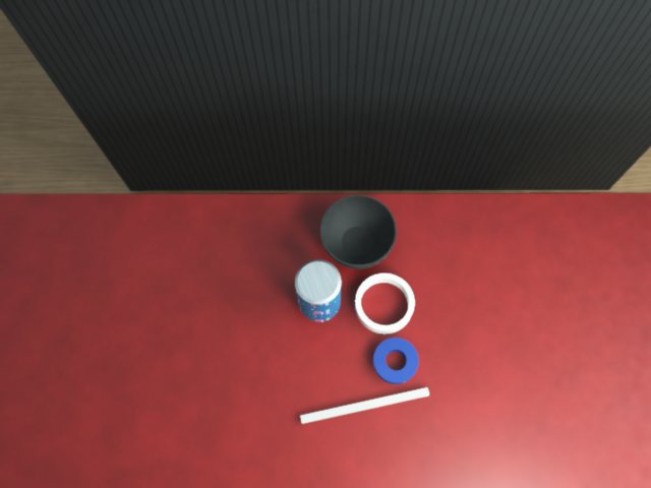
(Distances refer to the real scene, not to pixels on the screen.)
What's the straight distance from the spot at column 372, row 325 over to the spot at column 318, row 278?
14 cm
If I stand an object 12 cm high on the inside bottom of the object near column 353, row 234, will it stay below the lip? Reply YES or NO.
NO
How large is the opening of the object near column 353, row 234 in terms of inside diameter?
11 cm
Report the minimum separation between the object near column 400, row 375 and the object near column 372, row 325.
1 cm
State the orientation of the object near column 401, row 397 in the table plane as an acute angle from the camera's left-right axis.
12°
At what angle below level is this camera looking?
71°
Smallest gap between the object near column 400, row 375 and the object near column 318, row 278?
8 cm
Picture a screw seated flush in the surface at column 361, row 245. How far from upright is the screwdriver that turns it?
0°
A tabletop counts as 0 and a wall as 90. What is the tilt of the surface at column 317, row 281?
0°
